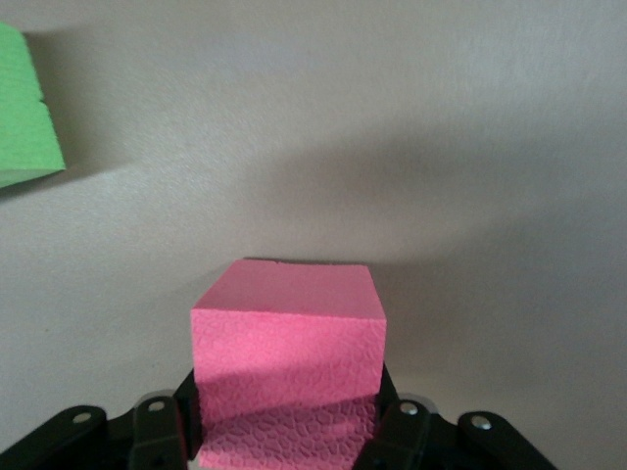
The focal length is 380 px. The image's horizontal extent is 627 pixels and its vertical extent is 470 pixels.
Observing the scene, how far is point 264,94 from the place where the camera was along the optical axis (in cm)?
16.5

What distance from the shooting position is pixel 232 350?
11.8cm

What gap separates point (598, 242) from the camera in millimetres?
178

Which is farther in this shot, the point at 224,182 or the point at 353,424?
the point at 224,182

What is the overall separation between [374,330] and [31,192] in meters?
0.166

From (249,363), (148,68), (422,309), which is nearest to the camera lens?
(249,363)

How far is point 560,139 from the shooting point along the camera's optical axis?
0.169 meters

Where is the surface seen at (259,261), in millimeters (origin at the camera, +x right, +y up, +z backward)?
(-26, -10, -174)

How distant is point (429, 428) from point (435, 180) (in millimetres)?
105

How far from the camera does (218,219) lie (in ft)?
0.574

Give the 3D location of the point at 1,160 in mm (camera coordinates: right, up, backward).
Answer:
(-113, 28, -135)

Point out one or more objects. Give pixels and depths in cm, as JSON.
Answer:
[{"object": "pink foam cube", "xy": [288, 362], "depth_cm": 11.8}]

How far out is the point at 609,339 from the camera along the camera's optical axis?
0.614ft

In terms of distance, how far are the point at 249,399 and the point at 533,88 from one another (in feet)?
0.562

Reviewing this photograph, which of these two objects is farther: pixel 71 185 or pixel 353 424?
pixel 71 185

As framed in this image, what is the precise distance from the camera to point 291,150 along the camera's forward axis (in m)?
0.169

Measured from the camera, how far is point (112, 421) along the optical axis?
0.371 feet
